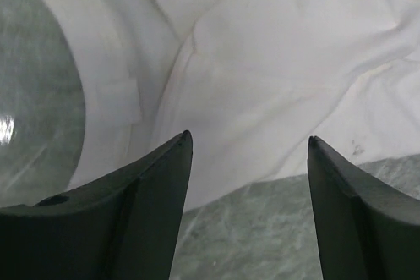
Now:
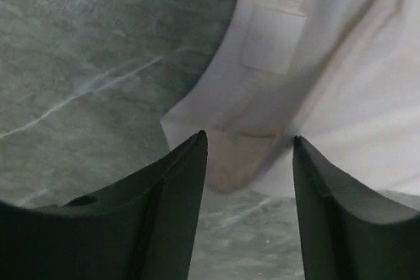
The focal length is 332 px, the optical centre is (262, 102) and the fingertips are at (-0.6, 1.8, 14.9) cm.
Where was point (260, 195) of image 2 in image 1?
[183, 223]
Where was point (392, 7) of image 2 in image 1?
[191, 49]
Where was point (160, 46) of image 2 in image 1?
[41, 138]
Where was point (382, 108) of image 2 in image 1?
[232, 115]
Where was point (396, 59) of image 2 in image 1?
[219, 79]
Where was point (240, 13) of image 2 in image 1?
[88, 94]
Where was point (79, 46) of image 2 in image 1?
out of view
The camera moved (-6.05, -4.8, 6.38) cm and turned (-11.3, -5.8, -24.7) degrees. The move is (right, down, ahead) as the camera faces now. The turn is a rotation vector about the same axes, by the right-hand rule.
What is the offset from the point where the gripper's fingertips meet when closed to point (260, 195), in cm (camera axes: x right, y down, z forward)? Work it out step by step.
Match in image 1: (183, 223)
Lens distortion: small
With the camera's turn undone = (183, 223) rotated by (11.3, 5.8, 24.7) degrees = (192, 119)
Disparity in y = 119 - 195 = -76 px
Pixels from centre = 119 - 102 = 17 px
Depth = (focal length × move down - pixels from centre × move ahead) / disparity = (332 × (-4.8) - 17 × 6.38) / (-76) = (-1593.6 - 108.46) / (-76) = -1702.06 / (-76) = 22.4 cm
Right of the camera = (x - centre x) × depth / focal length = (260 - 262) × 22.4 / 332 = -0.1 cm
Down from the camera = (y - centre y) × depth / focal length = (195 - 102) × 22.4 / 332 = 6.3 cm
Offset = (right, down, depth) - fingertips = (-0.1, 6.3, 22.4) - (-0.6, 1.8, 14.9) = (0.5, 4.5, 7.5) cm
Between the fingers? no
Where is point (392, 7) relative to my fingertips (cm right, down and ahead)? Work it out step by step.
Match in image 1: (191, 49)
Lens distortion: small
With the camera's turn undone = (191, 49) rotated by (11.3, 5.8, 24.7) degrees = (266, -38)
Disparity in x = 266 - 392 = -126 px
Pixels from centre = 266 - 262 = 4 px
Depth = (focal length × move right - pixels from centre × move ahead) / disparity = (332 × (-6.05) - 4 × 6.38) / (-126) = (-2008.6 - 25.52) / (-126) = -2034.12 / (-126) = 16.1 cm
Right of the camera = (x - centre x) × depth / focal length = (392 - 262) × 16.1 / 332 = 6.3 cm
Down from the camera = (y - centre y) × depth / focal length = (7 - 102) × 16.1 / 332 = -4.6 cm
Offset = (right, down, depth) - fingertips = (6.3, -4.6, 16.1) - (-0.6, 1.8, 14.9) = (6.9, -6.4, 1.2) cm
Between the fingers? no
